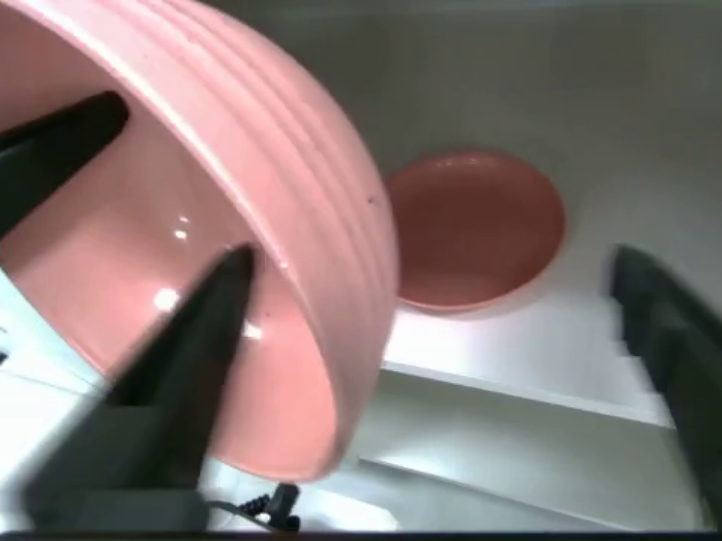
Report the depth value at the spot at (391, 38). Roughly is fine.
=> approx. 54 centimetres
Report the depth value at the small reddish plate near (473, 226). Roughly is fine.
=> approx. 36 centimetres
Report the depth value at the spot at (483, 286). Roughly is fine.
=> approx. 32 centimetres
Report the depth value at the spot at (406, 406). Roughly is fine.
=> approx. 58 centimetres
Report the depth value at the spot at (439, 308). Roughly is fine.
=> approx. 32 centimetres
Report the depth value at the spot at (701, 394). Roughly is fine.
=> approx. 8 centimetres
